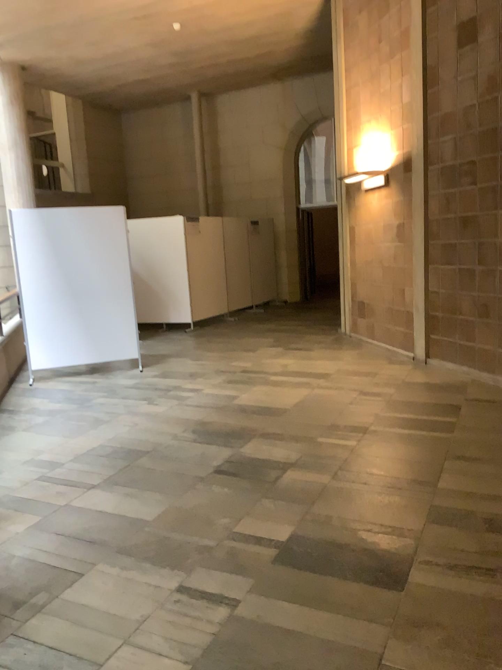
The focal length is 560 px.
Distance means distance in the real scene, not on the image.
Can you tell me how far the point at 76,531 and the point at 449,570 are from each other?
185 cm

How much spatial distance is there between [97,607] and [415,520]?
5.18 ft

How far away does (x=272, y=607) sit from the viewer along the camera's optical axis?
2.24 metres

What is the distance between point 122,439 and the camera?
4227mm

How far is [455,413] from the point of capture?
4.36m

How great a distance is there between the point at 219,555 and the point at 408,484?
1239mm

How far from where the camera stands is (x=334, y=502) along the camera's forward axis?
3076 mm

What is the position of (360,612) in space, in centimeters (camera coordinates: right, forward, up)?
(43, 218, -109)

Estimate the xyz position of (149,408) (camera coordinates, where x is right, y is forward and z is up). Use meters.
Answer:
(-0.92, 4.95, -0.67)

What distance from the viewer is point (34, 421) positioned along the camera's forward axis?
474cm

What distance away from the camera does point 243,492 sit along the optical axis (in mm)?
3266

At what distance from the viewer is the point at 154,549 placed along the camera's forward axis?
2.70m

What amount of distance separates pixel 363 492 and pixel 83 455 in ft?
6.54

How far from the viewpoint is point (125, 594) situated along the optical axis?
2.37m

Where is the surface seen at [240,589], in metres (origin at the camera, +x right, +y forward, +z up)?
(-0.05, 2.36, -1.09)

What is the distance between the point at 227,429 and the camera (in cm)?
437

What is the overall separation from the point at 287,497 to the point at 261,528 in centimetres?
37
